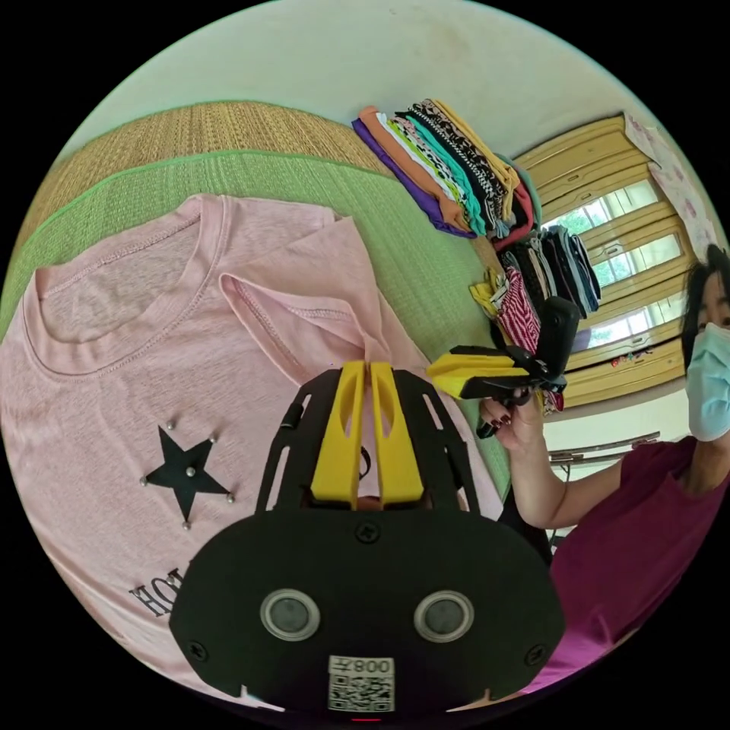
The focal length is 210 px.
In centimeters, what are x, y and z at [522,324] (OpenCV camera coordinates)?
(39.5, -12.3, 46.3)

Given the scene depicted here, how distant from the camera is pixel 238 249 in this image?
0.17 m

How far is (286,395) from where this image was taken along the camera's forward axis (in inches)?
7.21

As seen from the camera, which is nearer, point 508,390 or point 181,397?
point 181,397

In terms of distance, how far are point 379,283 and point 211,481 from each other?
30.8 cm

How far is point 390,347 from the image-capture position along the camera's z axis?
10.32 inches

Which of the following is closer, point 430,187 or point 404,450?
point 404,450

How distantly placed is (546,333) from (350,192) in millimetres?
401

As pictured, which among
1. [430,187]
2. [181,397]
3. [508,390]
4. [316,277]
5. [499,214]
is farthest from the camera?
[499,214]

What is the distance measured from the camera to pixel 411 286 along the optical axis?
0.34m

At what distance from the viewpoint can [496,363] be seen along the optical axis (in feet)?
0.65

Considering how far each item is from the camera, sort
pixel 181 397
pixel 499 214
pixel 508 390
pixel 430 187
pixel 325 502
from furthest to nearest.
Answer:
pixel 499 214 → pixel 430 187 → pixel 508 390 → pixel 181 397 → pixel 325 502

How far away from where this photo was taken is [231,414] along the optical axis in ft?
0.50

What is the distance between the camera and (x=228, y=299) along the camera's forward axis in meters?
0.16

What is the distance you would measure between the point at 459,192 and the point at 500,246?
753 mm

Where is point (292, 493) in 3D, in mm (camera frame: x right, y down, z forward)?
(-25, 39, 60)

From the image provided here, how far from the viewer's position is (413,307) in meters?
0.33

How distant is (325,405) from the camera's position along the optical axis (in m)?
0.09

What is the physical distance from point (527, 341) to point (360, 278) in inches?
18.74

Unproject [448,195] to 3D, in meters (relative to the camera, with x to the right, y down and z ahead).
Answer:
(0.201, -0.451, 0.414)

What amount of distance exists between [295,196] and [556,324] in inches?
15.22

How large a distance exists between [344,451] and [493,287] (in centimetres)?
67.1
